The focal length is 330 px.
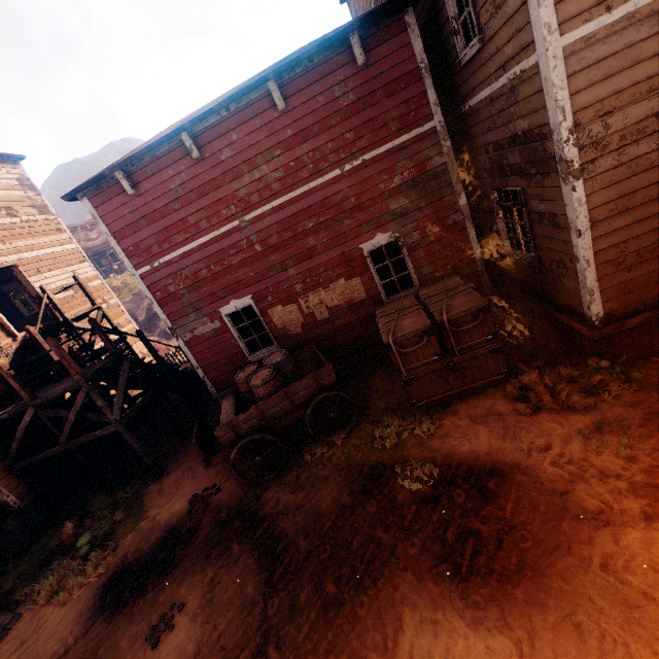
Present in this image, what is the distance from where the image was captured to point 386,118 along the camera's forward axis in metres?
6.84

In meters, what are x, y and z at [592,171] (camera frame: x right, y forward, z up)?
(3.59, 4.50, 2.16)

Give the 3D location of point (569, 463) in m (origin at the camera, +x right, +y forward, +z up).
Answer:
(3.40, 4.66, -1.90)

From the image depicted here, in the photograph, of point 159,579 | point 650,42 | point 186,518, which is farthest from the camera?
point 186,518

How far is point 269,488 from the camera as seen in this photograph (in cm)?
686

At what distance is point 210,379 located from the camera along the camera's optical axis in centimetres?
948

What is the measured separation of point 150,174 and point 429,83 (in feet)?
20.5

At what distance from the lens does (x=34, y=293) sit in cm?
1173

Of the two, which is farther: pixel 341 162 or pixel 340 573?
pixel 341 162

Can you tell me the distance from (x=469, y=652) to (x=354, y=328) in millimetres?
6299

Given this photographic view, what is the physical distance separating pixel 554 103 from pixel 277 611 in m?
7.75

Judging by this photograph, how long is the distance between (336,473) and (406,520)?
1.81 m

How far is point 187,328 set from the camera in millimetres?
8891

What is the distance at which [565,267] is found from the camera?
5.48m

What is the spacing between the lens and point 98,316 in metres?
11.5

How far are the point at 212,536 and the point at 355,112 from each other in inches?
353

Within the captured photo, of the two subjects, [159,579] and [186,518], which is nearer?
[159,579]

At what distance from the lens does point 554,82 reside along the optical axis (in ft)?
13.5

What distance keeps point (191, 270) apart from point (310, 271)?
3.01 m

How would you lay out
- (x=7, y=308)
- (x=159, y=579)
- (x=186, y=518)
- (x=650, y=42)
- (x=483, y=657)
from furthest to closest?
(x=7, y=308), (x=186, y=518), (x=159, y=579), (x=650, y=42), (x=483, y=657)

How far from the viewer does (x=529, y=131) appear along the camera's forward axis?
197 inches

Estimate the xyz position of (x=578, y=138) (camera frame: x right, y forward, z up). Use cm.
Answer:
(329, 436, 252)
